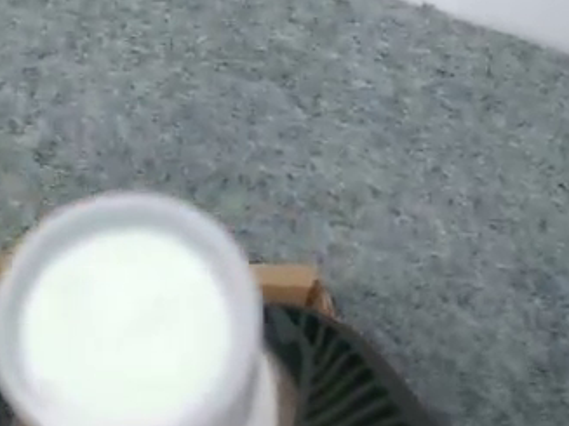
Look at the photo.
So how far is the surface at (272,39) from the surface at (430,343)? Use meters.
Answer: 0.105
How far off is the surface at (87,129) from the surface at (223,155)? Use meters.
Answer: 0.041
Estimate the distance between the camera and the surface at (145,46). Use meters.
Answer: 0.241
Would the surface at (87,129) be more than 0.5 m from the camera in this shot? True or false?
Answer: false
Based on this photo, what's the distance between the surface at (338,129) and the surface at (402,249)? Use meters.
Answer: 0.041
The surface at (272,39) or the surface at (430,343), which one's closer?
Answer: surface at (430,343)
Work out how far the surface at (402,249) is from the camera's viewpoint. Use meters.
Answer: 0.220
